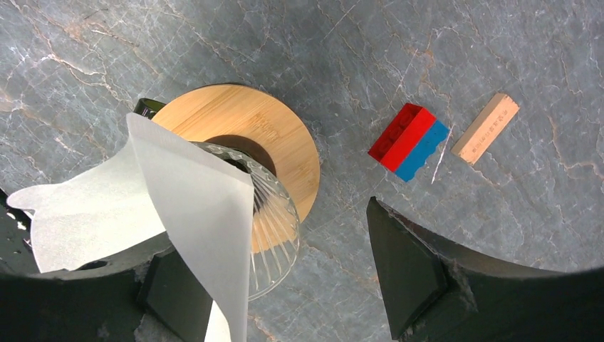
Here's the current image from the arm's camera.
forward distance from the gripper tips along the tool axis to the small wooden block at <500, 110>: 0.163 meters
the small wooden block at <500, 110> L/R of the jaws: right
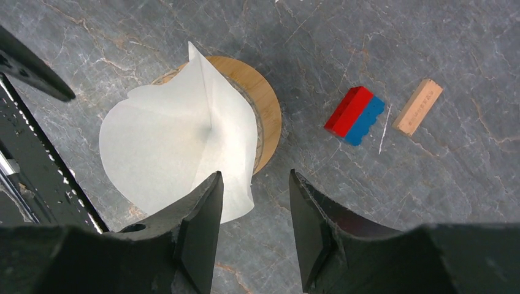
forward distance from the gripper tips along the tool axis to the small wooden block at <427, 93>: 0.189 meters
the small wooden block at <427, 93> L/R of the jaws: right
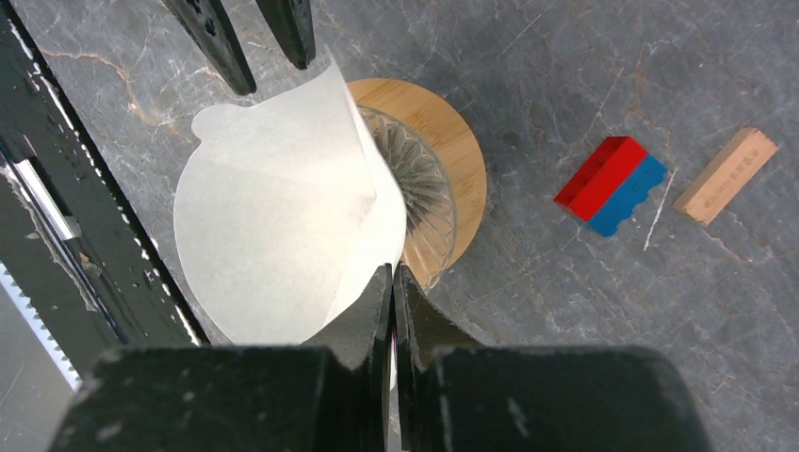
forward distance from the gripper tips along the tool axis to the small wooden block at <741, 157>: 0.147 meters
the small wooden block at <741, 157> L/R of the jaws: right
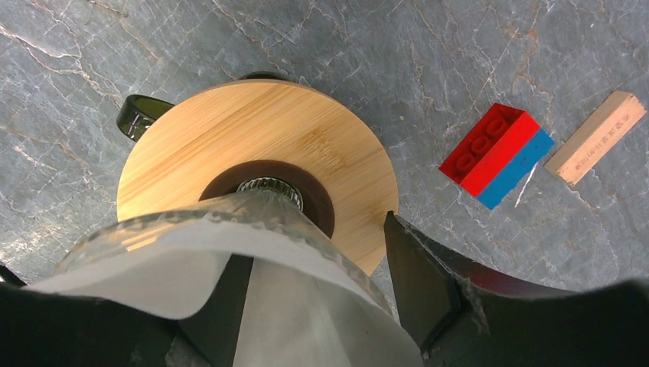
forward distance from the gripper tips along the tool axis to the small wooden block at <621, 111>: 0.117 meters
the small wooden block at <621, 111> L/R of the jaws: right
